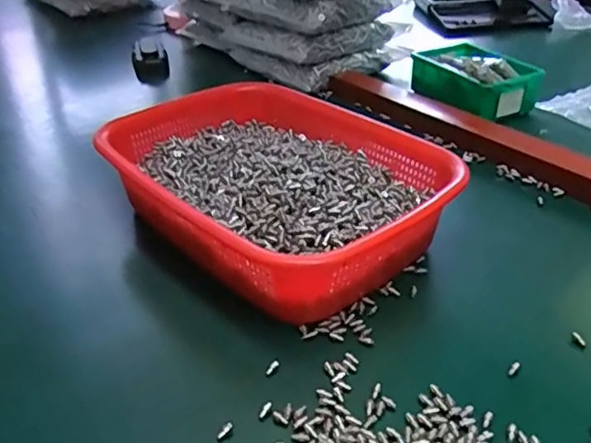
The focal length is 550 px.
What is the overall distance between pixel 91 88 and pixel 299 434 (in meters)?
1.397

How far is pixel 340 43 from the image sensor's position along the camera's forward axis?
745mm

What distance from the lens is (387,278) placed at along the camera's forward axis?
1.343 ft

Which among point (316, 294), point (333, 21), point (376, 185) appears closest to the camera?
point (316, 294)

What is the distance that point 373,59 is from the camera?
80.1 cm

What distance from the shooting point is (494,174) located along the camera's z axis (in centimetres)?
56.0

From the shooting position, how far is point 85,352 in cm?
75.8

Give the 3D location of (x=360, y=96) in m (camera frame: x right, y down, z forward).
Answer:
(0.084, -0.161, 0.708)

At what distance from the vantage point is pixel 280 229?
397mm

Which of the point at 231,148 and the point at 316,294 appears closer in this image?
the point at 316,294

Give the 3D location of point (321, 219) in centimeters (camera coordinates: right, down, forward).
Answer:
(1.9, -0.2, 40.3)

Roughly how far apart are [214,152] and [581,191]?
34.2 centimetres

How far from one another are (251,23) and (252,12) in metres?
0.028

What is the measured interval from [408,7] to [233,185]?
90.1 cm

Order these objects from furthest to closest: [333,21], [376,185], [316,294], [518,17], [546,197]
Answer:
1. [518,17]
2. [333,21]
3. [546,197]
4. [376,185]
5. [316,294]

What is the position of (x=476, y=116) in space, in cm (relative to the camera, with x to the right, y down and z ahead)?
(21.1, -12.3, 64.0)

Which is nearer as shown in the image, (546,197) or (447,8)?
(546,197)

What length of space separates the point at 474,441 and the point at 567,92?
0.577 m

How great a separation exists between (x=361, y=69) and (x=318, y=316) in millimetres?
511

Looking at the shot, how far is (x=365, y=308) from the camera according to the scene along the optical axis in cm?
39.2

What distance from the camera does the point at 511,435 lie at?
303 mm

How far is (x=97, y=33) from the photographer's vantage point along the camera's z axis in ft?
3.935

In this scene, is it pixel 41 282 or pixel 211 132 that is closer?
pixel 211 132
